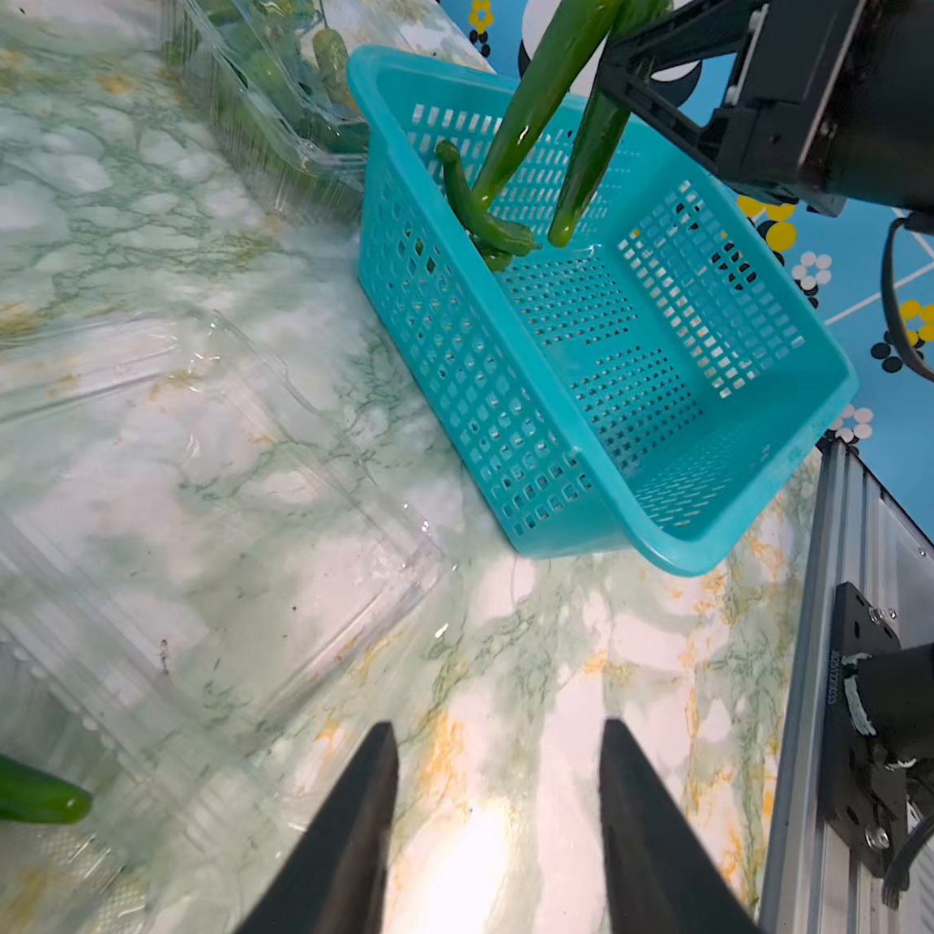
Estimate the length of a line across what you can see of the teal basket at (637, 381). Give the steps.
Physical size ≈ 25.9 cm
Edges: (402, 52), (739, 537)
Size in pixels = √((739 − 402)² + (537 − 52)²) = 591 px
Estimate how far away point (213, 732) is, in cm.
19.0
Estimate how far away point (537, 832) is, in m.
0.236
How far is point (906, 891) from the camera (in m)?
0.328
